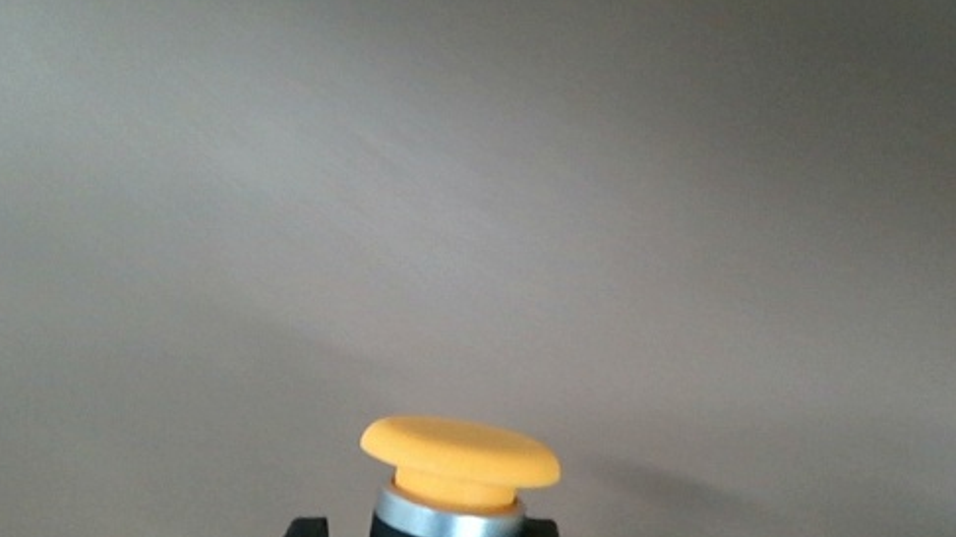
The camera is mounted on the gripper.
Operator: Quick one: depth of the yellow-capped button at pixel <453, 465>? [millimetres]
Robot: 140
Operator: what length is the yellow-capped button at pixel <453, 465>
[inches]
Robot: 1.4
